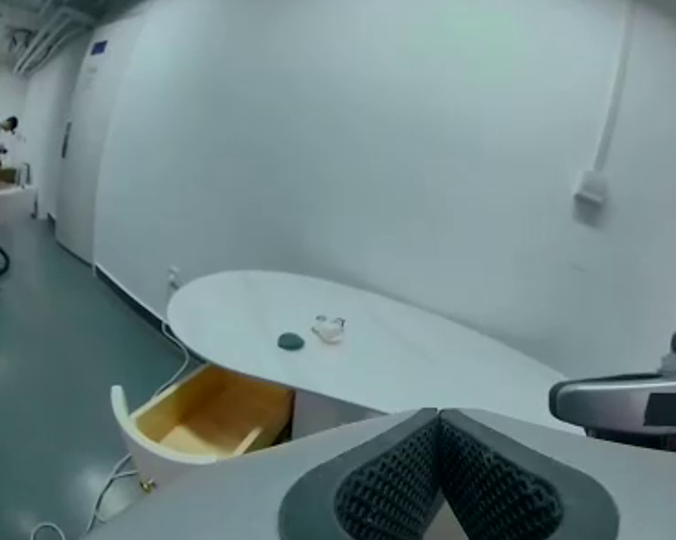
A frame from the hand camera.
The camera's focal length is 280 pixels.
the surface at x=206, y=153 depth value (millimeters): 1343
camera-to-surface at x=478, y=517 distance (millimeters): 63
depth order the surface at x=395, y=213 vs the surface at x=219, y=68 - farther: surface at x=219, y=68
range the surface at x=667, y=109 to the surface at x=206, y=153 (millimeters): 1945
depth to the surface at x=456, y=105 (millimeters): 797
